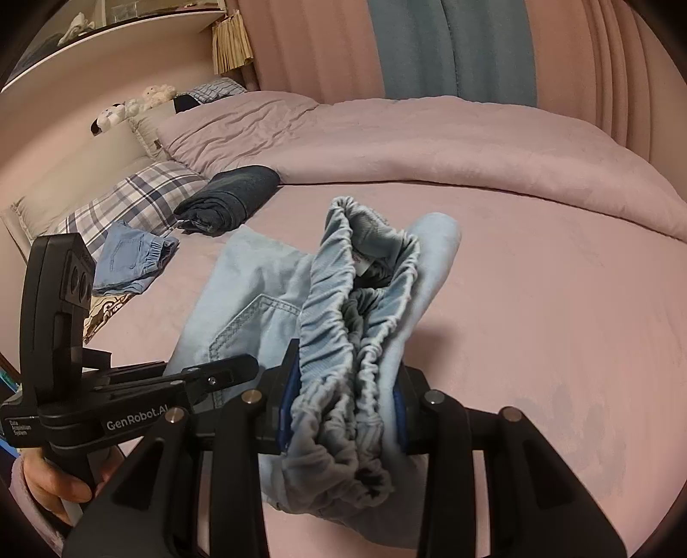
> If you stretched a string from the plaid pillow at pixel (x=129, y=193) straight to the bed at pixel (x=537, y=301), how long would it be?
Approximately 95.6 cm
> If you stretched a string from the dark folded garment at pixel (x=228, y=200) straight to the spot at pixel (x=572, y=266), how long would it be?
Approximately 62.3 cm
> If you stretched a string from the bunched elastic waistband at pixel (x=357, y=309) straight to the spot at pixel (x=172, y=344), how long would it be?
Approximately 32.6 cm
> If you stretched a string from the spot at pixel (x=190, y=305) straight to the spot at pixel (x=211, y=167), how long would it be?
Approximately 59.8 cm
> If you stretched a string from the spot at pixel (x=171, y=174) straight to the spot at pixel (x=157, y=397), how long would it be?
Approximately 83.8 cm
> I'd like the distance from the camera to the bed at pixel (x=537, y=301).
Approximately 24.2 cm
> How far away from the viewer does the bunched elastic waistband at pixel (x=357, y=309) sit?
Approximately 11.7 cm
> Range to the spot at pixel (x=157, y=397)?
Approximately 8.9 cm
